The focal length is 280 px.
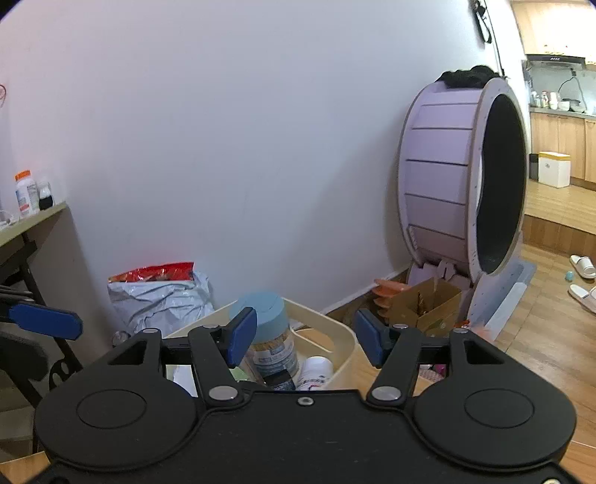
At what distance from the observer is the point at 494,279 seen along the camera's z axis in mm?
944

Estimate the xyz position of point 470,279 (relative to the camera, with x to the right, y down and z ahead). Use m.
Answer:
(0.566, 0.108, 0.826)

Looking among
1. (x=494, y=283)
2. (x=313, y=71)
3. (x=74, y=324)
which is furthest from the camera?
(x=494, y=283)

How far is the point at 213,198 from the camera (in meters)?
0.702

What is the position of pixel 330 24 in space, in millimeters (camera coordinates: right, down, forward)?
(85, -742, 703)

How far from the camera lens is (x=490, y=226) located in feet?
3.882

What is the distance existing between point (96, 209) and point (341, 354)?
0.653m

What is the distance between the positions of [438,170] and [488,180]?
2.403 feet

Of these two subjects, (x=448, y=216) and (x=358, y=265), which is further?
(x=358, y=265)

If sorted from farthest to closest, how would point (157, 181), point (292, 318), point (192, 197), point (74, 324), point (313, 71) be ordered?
point (313, 71) → point (192, 197) → point (157, 181) → point (292, 318) → point (74, 324)

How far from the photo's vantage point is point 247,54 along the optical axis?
621 mm

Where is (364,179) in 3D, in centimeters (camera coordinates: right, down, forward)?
(21.4, -24.1, 95.6)

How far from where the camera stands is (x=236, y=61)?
613 millimetres

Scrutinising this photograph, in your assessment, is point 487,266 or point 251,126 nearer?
point 251,126

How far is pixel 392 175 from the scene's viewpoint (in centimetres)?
102.5

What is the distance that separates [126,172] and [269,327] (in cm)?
58.5

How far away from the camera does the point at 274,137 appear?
743 mm

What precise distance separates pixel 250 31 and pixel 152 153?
43.5 cm

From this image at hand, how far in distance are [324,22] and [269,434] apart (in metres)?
1.012

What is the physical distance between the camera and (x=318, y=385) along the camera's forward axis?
0.671 ft

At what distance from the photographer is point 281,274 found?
883mm

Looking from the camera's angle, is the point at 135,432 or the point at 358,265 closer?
the point at 135,432

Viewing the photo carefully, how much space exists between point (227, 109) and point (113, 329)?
67.6 centimetres
